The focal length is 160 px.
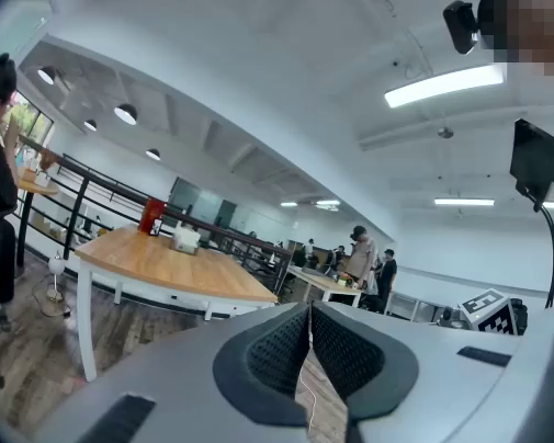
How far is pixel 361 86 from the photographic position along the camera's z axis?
2.10 meters

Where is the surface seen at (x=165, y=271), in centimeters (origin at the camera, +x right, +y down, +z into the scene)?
(-59.2, 25.7, 79.6)

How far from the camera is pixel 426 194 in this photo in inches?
139.33

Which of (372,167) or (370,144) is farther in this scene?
(372,167)

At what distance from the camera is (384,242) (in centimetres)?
484.9

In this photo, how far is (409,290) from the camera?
3.77 m

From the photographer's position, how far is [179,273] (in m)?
0.85

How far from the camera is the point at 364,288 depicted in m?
2.56

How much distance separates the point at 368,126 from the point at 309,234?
4651 mm

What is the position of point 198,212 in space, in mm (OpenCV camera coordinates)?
(-3611, -416, 7405)

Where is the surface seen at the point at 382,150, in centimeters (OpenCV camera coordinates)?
(231.3, -161.5, 308.5)

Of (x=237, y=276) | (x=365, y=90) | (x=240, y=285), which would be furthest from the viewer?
(x=365, y=90)

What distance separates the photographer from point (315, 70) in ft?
7.23

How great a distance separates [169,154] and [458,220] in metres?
10.67

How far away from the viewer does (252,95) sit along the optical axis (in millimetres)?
2073

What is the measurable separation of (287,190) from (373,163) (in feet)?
13.49

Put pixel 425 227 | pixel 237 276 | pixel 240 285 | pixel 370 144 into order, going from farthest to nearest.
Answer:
pixel 425 227 > pixel 370 144 > pixel 237 276 > pixel 240 285

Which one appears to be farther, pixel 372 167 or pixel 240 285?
pixel 372 167

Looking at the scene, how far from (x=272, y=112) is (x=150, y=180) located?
6582mm

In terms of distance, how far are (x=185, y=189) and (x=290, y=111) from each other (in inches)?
249.97

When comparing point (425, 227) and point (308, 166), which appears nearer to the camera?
point (308, 166)

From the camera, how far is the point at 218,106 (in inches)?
72.94

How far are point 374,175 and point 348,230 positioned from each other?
8.941 feet
